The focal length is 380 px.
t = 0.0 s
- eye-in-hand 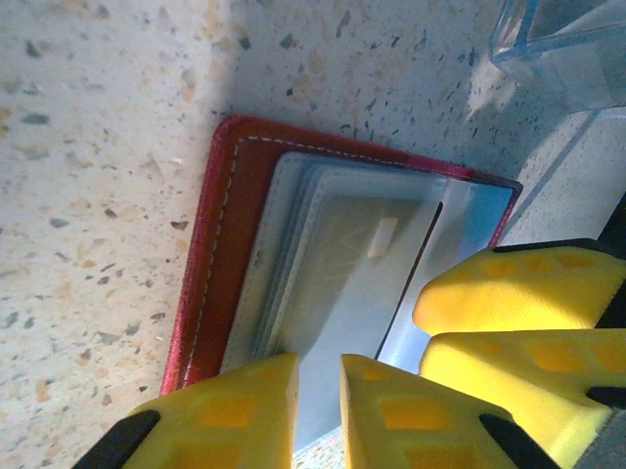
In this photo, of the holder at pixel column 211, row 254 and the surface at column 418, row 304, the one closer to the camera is the holder at pixel column 211, row 254.
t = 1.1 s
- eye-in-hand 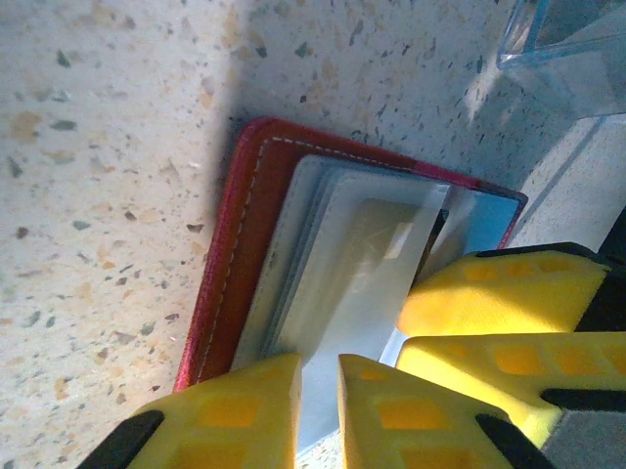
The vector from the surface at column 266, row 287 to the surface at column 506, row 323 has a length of 8.9cm.
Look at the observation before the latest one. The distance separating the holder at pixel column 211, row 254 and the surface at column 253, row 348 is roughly 2.9cm.
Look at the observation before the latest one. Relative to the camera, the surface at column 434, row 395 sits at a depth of 6.9cm.
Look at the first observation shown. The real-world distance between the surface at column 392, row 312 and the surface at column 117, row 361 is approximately 8.5cm.
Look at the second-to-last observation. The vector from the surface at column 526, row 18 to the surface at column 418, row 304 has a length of 9.2cm.
